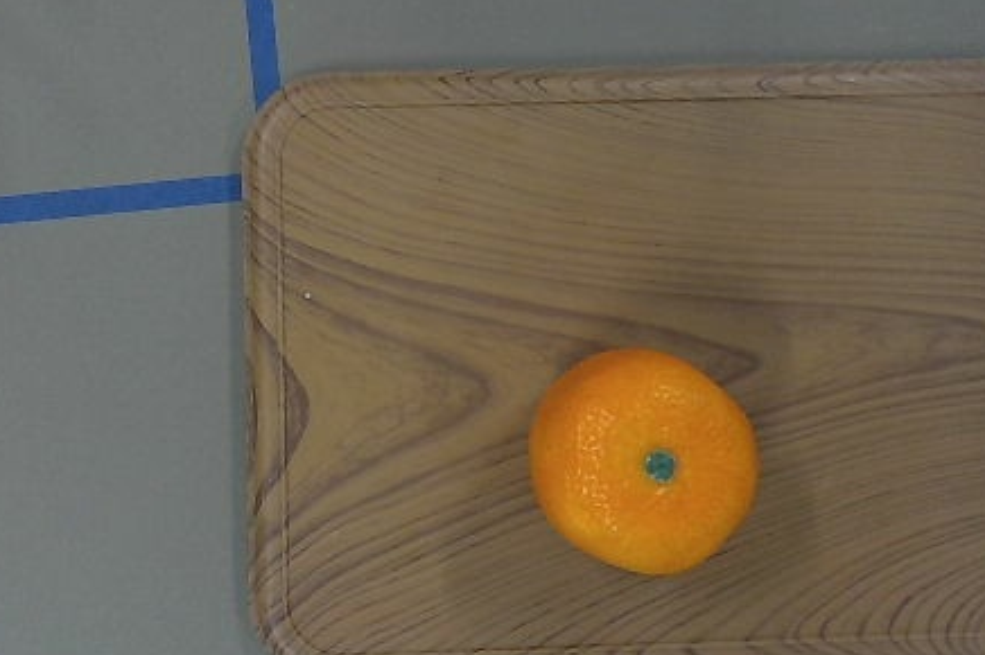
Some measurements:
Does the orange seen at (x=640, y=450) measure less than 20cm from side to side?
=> yes
